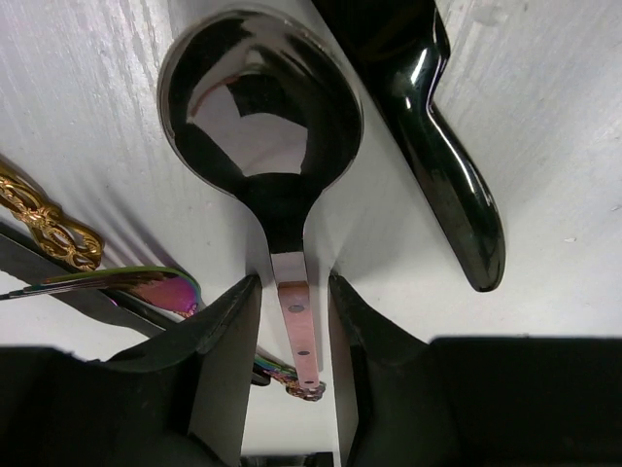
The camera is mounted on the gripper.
I'd like to know the distance between the dark spoon located at 263,117 and the glossy black handle located at 452,186. (Unit: metres) Leave out the unit.
Answer: 0.058
Quick one: the dark spoon located at 263,117 or the surface at 358,174, which is farther out from the camera?
Answer: surface at 358,174
need distance the surface at 219,364 to the ornate gold handle located at 44,219
(Unit: metres) Leave out the unit.
Answer: 0.074
What depth would a depth sensor at the camera report for the ornate gold handle located at 44,219? (Unit: metres) Leave out the unit.
Answer: 0.113
